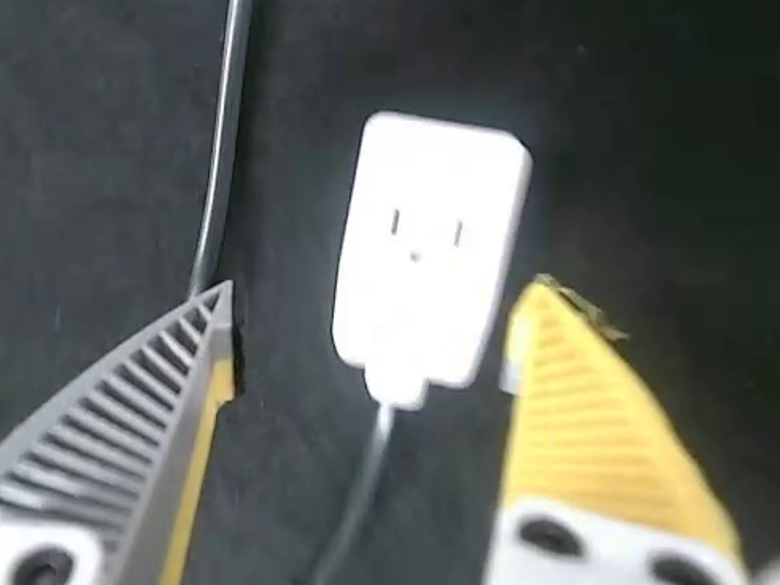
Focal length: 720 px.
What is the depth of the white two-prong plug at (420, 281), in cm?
13.8
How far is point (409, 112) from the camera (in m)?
0.149
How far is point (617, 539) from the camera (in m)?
0.072
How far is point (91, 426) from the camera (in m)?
0.091
